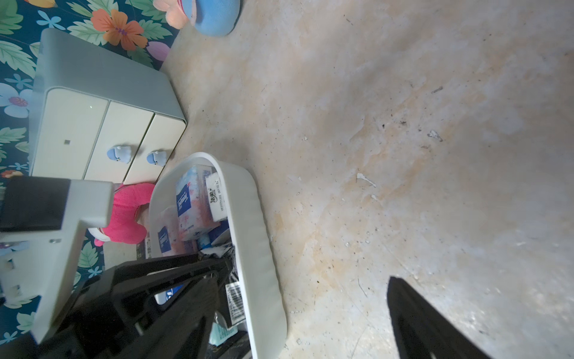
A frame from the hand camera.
how far the spot at pixel <224, 25> from the spot at pixel <453, 329>
Measure in cm. Round it.
Answer:
Approximately 37 cm.
What's the range from the camera to the spot at pixel <458, 138>? Measure in cm. Round it.
Answer:
About 15 cm from the camera.
Please compare the spot at pixel <279, 318> and the spot at pixel <224, 25> and say which is nearer to the camera.
Answer:
The spot at pixel <279, 318> sits closer.
How much distance separates the camera from the spot at pixel <497, 75>? Measure in cm. Round it.
Answer:
Approximately 14 cm.
Give me the direct distance from the spot at pixel <240, 234> to the spot at pixel <372, 214>. Measure in cm. Round it.
Answer:
Approximately 13 cm.
